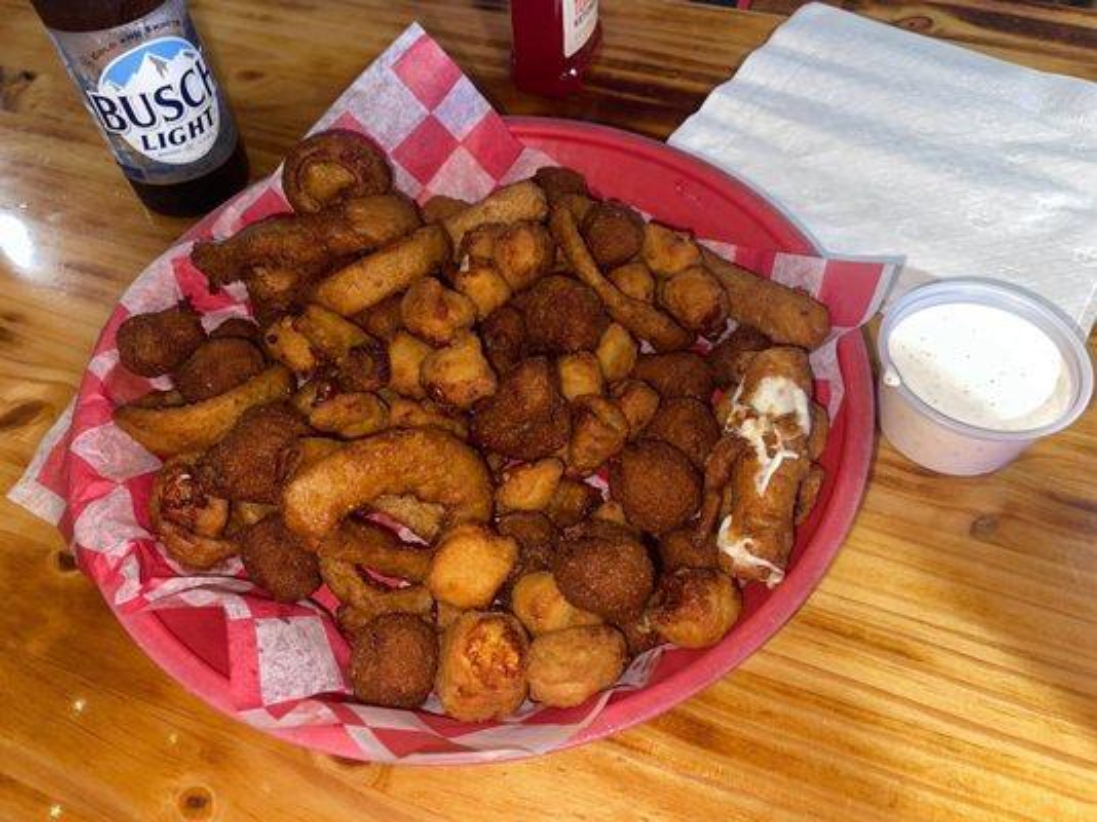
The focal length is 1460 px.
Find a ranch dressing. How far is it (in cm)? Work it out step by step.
Pixel: (980, 366)
Opposite edges: (890, 338), (1069, 395)
Apparent size = sqrt((1069 - 890)**2 + (395 - 338)**2) = 188 px
Real size ~ 6.8 cm
Depth = focal length * real size / apparent size = 1460 * 6.8 / 188 = 52.8 cm
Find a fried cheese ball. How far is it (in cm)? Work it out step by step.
Pixel: (253, 455)
Opposite edges: (216, 494), (294, 412)
Apparent size = sqrt((294 - 216)**2 + (494 - 412)**2) = 113 px
Real size ~ 3.8 cm
Depth = focal length * real size / apparent size = 1460 * 3.8 / 113 = 49.1 cm
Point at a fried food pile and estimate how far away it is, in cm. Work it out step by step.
Pixel: (485, 428)
Opposite edges: (122, 360), (818, 483)
Apparent size = sqrt((818 - 122)**2 + (483 - 360)**2) = 707 px
Real size ~ 24.2 cm
Depth = focal length * real size / apparent size = 1460 * 24.2 / 707 = 50.0 cm
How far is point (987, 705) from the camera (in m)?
0.472
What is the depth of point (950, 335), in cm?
53.4
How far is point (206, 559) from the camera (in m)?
0.495
